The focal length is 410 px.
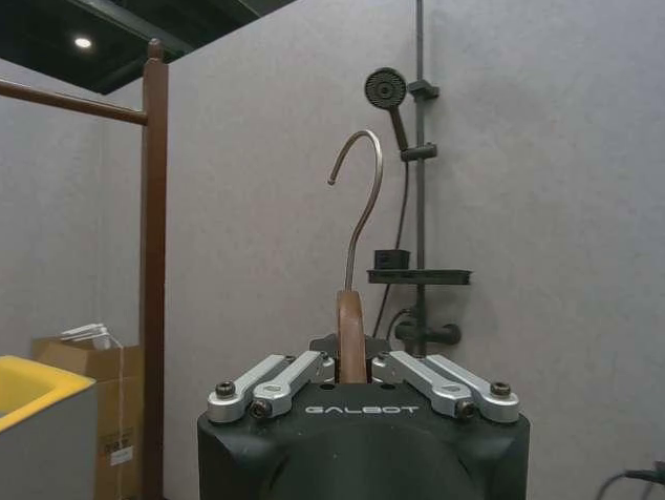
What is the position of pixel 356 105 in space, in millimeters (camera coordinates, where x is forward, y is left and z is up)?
(1422, -81, 498)

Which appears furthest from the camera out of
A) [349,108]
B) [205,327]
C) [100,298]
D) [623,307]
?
[100,298]

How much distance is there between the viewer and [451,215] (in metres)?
1.209

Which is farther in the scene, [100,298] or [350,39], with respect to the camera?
[100,298]

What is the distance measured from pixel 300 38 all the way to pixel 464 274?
3.654ft

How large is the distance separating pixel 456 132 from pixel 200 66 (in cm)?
133.5

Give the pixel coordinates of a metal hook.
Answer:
(378, 176)

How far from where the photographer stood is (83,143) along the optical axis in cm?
212.1

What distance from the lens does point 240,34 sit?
1.751 meters

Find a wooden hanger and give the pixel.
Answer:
[352,329]

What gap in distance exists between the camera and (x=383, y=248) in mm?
1331

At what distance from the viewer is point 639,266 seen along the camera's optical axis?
3.115ft

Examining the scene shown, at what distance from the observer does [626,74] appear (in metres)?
0.984

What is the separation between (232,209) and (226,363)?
65.4 centimetres

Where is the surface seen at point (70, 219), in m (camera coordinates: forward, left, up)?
(2.076, 1.338, 0.158)

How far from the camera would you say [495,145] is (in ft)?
3.767

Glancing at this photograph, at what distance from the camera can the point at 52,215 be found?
2.034 metres

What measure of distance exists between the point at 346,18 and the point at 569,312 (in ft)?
3.950
